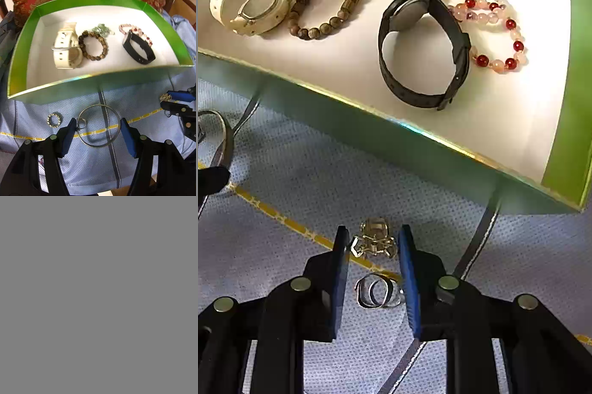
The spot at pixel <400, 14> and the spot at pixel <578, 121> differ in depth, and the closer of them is the spot at pixel <578, 121>.
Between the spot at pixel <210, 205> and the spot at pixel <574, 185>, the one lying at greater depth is the spot at pixel <210, 205>.
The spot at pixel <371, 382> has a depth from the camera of 128 mm.
